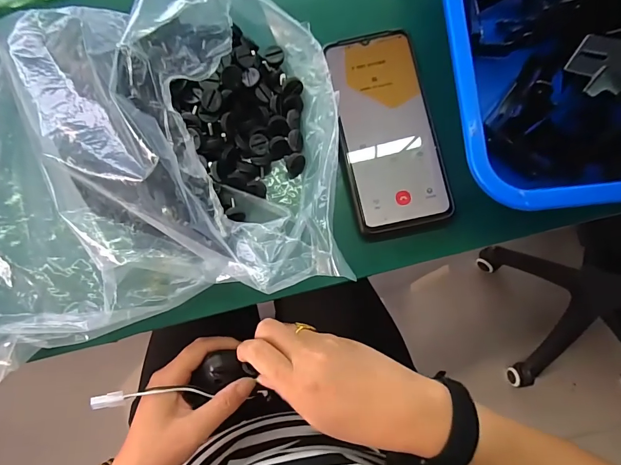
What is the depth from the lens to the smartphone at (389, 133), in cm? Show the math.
Opposite edges: (361, 37), (410, 228)
True span parallel to the image plane ≈ 15.7 cm
Span in pixels = √((410 - 361)² + (228 - 37)²) = 197 px
Focal length ≈ 390 px
Distance from the camera = focal length × true span / span in pixels = 390 × 15.7 / 197 = 31.1 cm
